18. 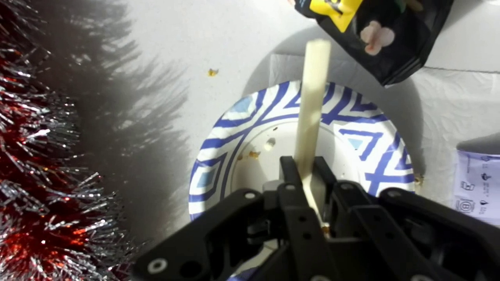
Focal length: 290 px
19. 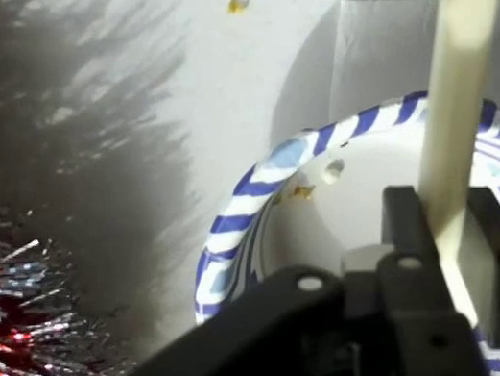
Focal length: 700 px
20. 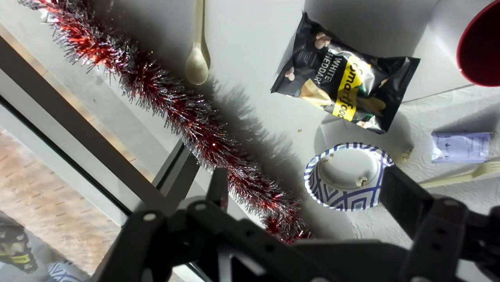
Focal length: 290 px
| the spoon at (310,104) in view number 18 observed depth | 148 millimeters |
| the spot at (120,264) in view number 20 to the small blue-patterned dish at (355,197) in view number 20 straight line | 491 millimeters |
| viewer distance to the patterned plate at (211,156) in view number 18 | 177 millimeters |
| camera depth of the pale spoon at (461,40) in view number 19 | 140 millimeters |
